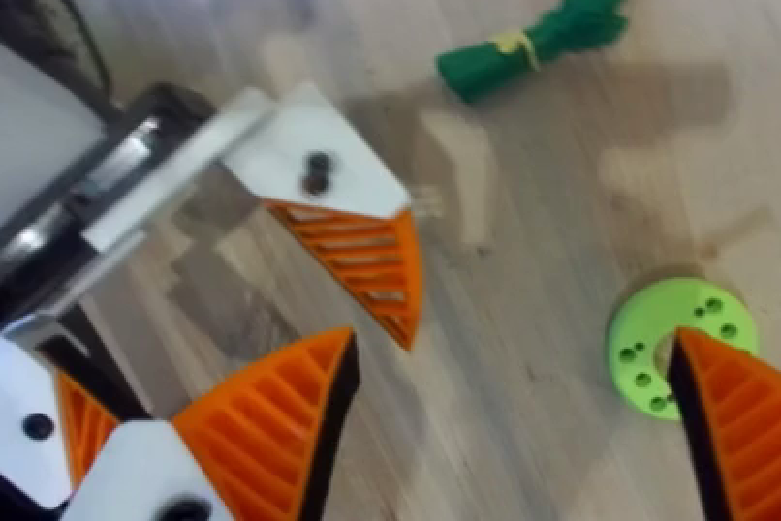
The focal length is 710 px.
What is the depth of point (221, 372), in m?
0.449
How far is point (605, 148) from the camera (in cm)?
40.1
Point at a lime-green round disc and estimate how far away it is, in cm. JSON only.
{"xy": [675, 303], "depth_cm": 41.1}
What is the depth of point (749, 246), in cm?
41.9
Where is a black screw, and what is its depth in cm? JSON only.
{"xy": [185, 514], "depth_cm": 12.0}
